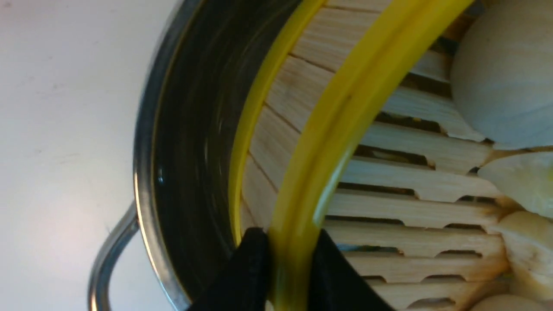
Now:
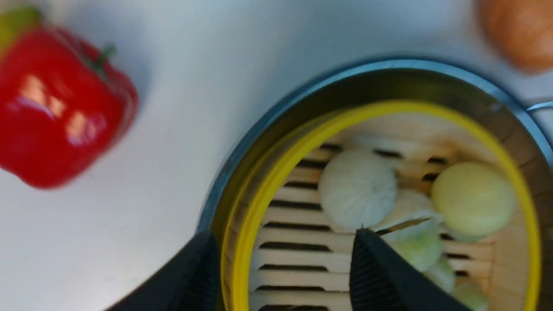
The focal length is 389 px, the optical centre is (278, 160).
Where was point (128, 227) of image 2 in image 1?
[66, 90]
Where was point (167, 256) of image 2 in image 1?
[121, 134]
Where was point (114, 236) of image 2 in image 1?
[48, 101]
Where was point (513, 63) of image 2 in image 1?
out of view
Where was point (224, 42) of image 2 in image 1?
out of view
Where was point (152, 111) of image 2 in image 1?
out of view
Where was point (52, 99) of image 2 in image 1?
out of view
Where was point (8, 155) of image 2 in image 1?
out of view
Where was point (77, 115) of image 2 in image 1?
out of view
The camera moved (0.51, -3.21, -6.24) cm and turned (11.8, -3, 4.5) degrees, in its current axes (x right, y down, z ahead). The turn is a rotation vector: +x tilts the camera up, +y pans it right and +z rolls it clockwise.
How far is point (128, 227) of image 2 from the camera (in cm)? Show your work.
In image 1: (66, 90)
Lens distortion: small
Without the rotation = (66, 90) rotated by (-11.8, 3, -4.5) degrees = (92, 187)
Parallax in y = 187 - 227 = -40 px
Pixels from centre = 187 - 160 = 27 px
Depth = (focal length * move down - pixels from centre * move ahead) / parallax = (389 * (-3.21) - 27 * (-6.24)) / (-40) = (-1248.69 - (-168.48)) / (-40) = -1080.21 / (-40) = 27.0 cm
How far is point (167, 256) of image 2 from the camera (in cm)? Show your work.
In image 1: (121, 134)
Lens distortion: small
Without the rotation = (121, 134) rotated by (-11.8, 3, -4.5) degrees = (144, 226)
Parallax in y = 226 - 256 = -30 px
Pixels from centre = 226 - 160 = 66 px
Depth = (focal length * move down - pixels from centre * move ahead) / parallax = (389 * (-3.21) - 66 * (-6.24)) / (-30) = (-1248.69 - (-411.84)) / (-30) = -836.85 / (-30) = 27.9 cm
